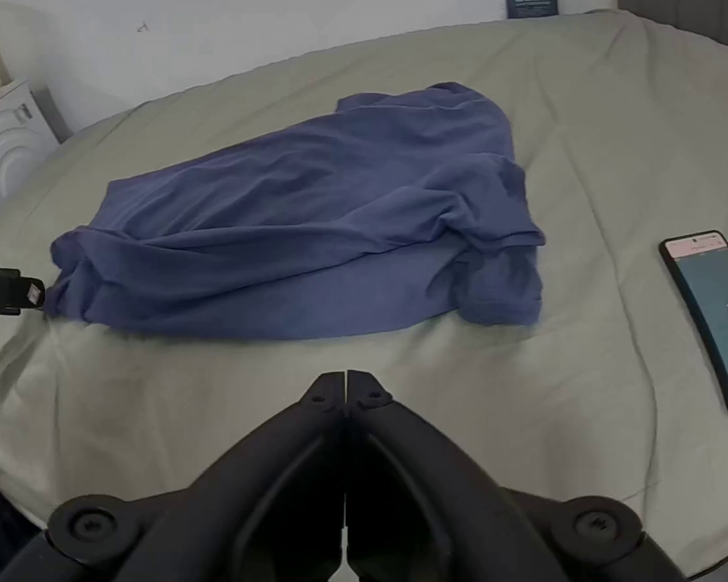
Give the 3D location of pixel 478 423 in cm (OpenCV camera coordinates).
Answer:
(7.3, 8.7, 22.4)

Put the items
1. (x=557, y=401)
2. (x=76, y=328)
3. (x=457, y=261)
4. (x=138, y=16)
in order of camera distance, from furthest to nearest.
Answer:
(x=138, y=16) > (x=76, y=328) > (x=457, y=261) > (x=557, y=401)

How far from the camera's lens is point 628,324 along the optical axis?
0.749ft

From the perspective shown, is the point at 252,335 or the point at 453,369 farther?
the point at 252,335

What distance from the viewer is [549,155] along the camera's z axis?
1.148 ft

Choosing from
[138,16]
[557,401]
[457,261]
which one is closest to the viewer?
[557,401]

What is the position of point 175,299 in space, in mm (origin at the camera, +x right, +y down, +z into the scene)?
(-165, 13, 297)

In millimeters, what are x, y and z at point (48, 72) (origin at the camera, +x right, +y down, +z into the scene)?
(-1337, -845, 955)

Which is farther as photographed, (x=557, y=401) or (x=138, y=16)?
(x=138, y=16)

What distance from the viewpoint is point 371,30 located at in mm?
909

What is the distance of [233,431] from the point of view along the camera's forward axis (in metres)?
0.246

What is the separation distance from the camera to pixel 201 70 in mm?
1012

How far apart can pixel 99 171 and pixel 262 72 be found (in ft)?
1.664

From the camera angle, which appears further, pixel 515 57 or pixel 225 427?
pixel 515 57

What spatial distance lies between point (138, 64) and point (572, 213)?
1419 millimetres

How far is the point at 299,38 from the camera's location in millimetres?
933

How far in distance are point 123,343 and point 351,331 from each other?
231mm

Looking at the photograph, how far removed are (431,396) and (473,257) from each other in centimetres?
10.9

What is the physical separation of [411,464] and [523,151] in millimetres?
382

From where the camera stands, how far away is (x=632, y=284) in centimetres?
24.4

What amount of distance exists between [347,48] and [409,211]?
768mm

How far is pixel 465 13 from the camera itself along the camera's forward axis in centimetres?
84.7

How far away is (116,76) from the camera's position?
100.8cm
